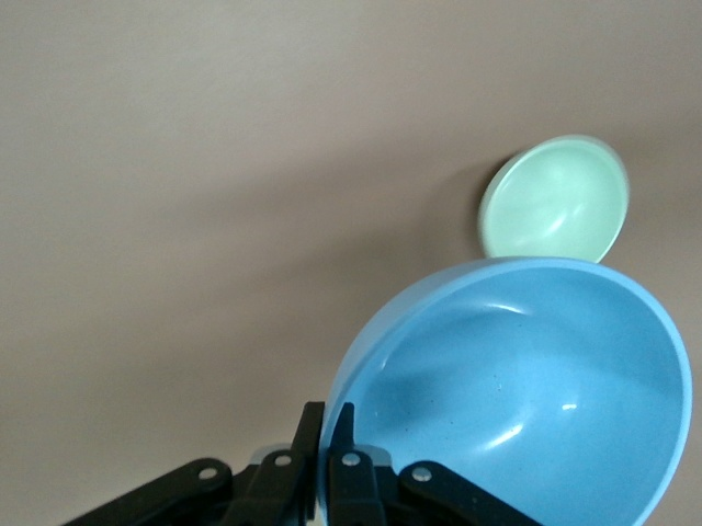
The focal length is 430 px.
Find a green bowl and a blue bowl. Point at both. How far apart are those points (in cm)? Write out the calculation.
Green bowl: pixel (556, 202), depth ≈ 40.0 cm
Blue bowl: pixel (534, 375), depth ≈ 17.7 cm
Offset in the image plane ≈ 15.8 cm
Depth offset = 40.0 - 17.7 = 22.3 cm
Straight-line distance = sqrt(offset in the image plane^2 + depth offset^2) = sqrt(15.8^2 + 22.3^2) = 27.3 cm
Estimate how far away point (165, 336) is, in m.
0.405
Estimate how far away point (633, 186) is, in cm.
42.5
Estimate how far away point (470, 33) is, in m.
0.349
